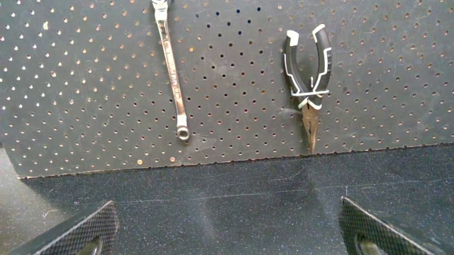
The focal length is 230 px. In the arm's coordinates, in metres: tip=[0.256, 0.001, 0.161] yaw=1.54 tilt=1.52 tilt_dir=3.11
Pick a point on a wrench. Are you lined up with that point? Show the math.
Wrench: at (170, 71)
Spot straight below the gripper: below the image
Offset right in the image ~ -0.081 m
Offset up in the image ~ 0.226 m
Image right, in the arm's axes = (cos(yaw), sin(yaw)) = (cos(1.54), sin(1.54)) = (0.031, 1.000)
Image up, in the arm's axes = (-sin(yaw), cos(yaw)) = (-1.000, 0.031)
Move = offset right * image right + offset up * image up = -0.081 * (0.031, 1.000) + 0.226 * (-1.000, 0.031) = (-0.229, -0.074) m
Goal = tip + move = (0.256, 0.001) + (-0.229, -0.074) = (0.027, -0.073) m
Length of the move = sqrt((-0.229)**2 + (-0.074)**2) = 0.241 m
Lined up (within 0.02 m)? 0.241 >= 0.02, so no
